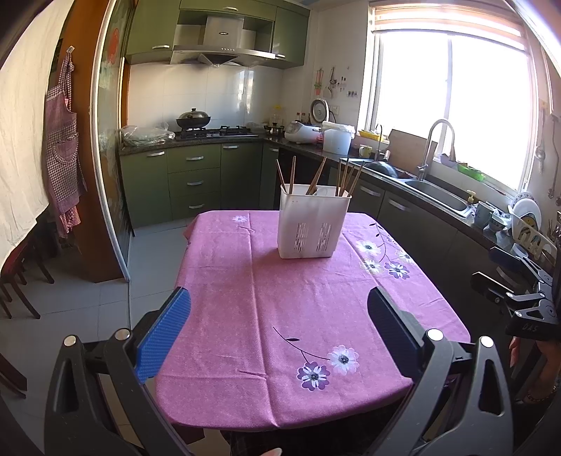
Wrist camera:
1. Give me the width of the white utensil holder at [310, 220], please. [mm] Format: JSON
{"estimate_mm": 140}
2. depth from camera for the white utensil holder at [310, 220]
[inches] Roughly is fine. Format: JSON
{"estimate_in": 17}
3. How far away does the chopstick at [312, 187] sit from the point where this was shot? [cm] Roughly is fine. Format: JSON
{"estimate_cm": 46}
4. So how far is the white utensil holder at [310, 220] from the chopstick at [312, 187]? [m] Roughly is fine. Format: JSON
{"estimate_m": 0.08}
